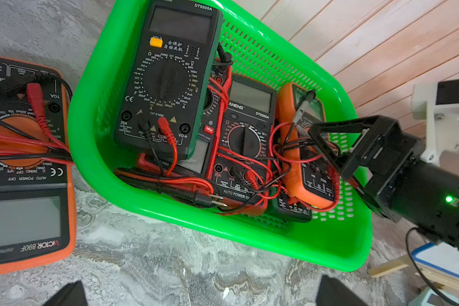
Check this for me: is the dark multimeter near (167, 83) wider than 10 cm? No
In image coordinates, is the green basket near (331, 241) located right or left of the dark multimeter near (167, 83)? right
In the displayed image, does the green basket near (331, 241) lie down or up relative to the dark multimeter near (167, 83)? down
